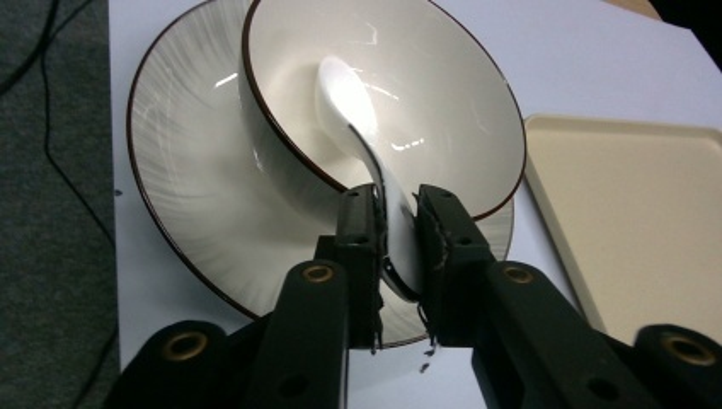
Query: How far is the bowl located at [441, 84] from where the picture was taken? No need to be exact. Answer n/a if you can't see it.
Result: 17 centimetres.
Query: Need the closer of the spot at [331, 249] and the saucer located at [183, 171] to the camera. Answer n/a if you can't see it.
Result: The spot at [331, 249].
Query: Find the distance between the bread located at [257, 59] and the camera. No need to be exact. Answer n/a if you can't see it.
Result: n/a
